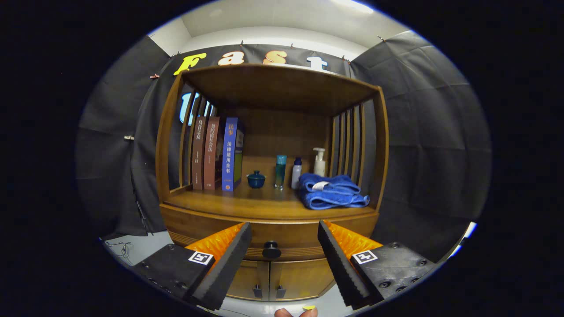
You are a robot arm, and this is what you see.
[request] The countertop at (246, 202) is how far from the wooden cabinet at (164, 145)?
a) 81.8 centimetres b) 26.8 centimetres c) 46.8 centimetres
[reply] b)
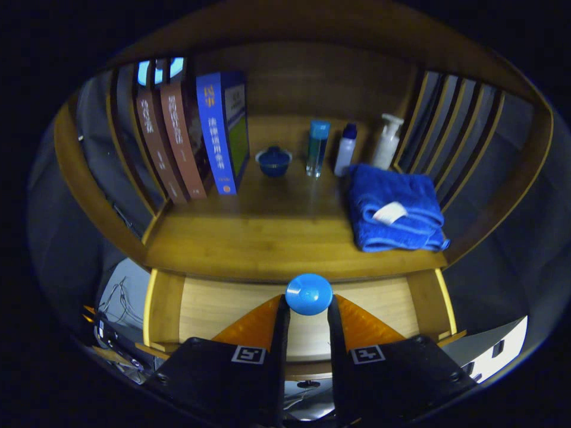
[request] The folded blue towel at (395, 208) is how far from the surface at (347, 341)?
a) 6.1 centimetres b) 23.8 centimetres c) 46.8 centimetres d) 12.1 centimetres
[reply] b)
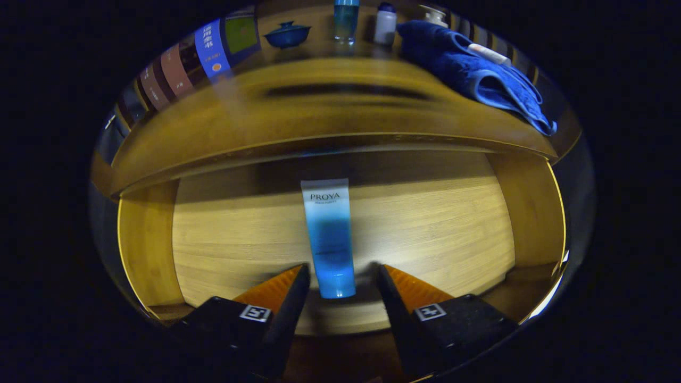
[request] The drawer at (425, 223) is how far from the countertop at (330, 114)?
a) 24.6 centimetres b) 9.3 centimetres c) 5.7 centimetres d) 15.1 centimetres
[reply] d)
